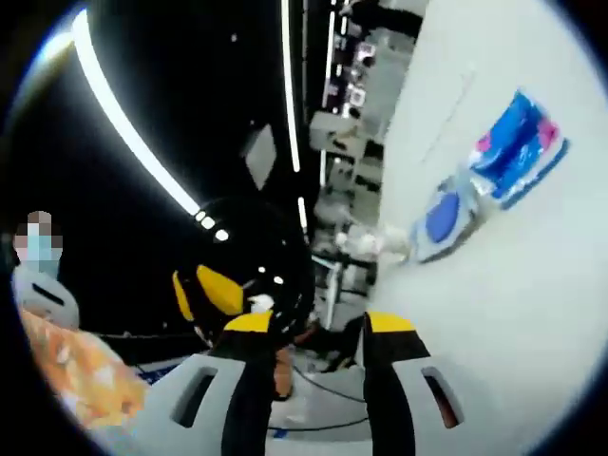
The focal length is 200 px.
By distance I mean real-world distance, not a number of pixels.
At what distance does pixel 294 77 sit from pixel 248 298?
505.0cm

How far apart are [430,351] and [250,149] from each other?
3330 mm

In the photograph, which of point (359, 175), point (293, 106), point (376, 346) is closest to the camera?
point (376, 346)

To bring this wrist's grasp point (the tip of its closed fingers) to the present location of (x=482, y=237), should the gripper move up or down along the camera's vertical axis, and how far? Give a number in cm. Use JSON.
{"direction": "up", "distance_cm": 3.6}

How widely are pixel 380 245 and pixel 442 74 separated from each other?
469 mm

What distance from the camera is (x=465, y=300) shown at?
192 millimetres

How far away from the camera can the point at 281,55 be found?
285.6cm

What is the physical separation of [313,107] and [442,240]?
202.77 inches

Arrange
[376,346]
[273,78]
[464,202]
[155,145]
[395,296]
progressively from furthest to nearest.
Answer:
[273,78] > [155,145] > [395,296] > [464,202] > [376,346]

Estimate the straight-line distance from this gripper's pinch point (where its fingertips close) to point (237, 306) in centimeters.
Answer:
7.9

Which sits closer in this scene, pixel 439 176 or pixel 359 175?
pixel 439 176

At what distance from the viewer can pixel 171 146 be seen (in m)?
1.824

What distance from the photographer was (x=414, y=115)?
55.1cm

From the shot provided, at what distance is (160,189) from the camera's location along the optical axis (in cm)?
191.1

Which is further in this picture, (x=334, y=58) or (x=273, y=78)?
(x=273, y=78)

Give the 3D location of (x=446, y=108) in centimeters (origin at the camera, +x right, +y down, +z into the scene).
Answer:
(28.7, -24.9, 32.0)

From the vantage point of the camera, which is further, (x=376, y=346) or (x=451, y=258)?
(x=451, y=258)

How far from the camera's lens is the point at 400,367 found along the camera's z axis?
0.053 m

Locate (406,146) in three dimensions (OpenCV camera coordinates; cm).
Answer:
(32.4, -27.0, 63.1)

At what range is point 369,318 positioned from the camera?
0.294 ft

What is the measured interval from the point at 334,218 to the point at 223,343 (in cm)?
500.6

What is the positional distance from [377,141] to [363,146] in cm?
33.0

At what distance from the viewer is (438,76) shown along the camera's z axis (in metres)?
0.343

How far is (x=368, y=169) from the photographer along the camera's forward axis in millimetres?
4285

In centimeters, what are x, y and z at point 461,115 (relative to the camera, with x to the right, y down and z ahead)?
(26.8, -19.7, 25.8)

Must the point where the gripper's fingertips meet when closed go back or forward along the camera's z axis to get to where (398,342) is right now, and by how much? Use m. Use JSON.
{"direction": "back", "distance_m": 0.059}

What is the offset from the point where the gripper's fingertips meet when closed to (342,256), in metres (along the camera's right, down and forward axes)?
(0.113, 0.096, 0.773)
